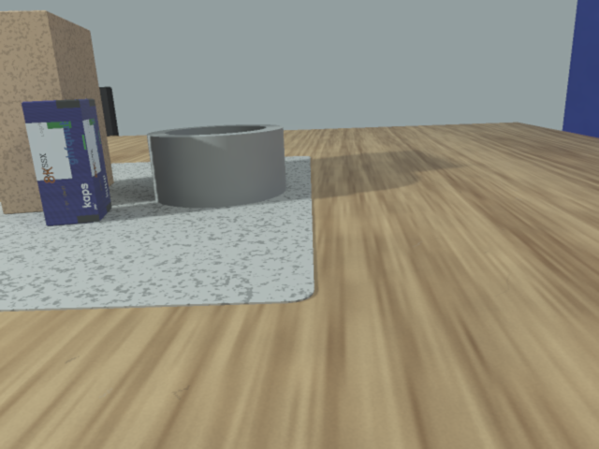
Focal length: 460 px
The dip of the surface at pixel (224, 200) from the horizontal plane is 90°.
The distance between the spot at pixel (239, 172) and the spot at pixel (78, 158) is 99 millimeters.
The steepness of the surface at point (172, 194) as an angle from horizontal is 90°.
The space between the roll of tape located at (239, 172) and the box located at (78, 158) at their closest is 31 millimeters.
